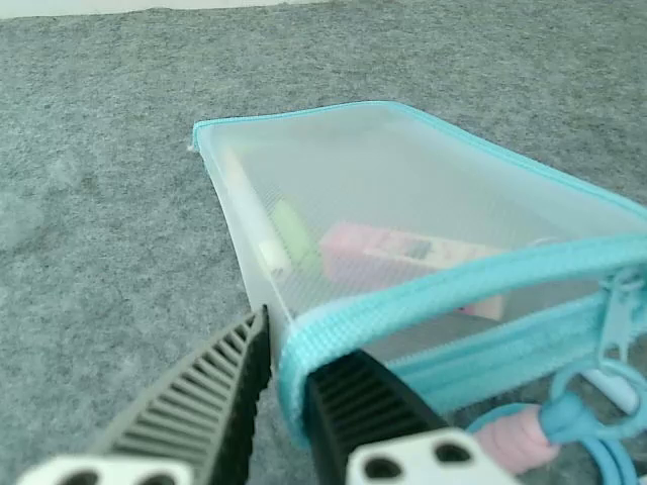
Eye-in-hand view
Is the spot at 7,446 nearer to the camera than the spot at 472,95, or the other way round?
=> The spot at 7,446.
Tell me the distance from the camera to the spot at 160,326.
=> 0.207 meters.
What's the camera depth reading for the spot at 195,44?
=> 0.343 meters.
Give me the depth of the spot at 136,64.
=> 0.329 meters.
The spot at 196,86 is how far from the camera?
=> 0.313 meters.
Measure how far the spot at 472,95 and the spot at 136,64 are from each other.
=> 0.236 meters.
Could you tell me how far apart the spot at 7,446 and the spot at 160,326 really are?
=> 0.072 meters.
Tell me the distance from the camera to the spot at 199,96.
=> 0.307 meters.
